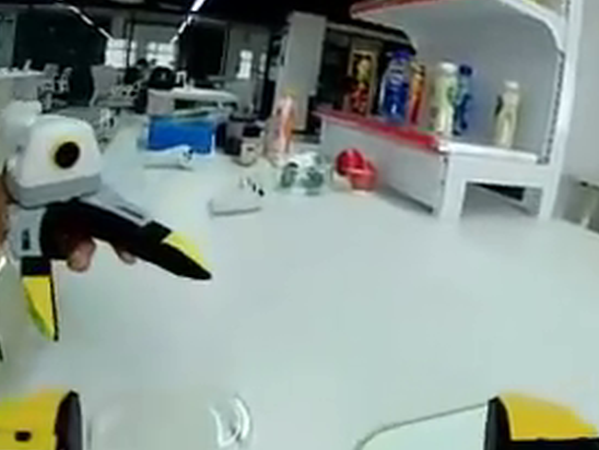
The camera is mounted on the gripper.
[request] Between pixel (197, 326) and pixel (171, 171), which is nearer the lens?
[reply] pixel (197, 326)
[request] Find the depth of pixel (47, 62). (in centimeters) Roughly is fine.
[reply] 563
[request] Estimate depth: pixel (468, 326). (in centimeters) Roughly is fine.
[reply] 50
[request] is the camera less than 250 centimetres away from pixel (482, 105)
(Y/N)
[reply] Y
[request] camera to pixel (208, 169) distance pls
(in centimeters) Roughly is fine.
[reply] 114
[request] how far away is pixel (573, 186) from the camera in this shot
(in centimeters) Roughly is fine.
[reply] 256
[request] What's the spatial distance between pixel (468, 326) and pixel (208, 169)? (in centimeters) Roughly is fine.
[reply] 81
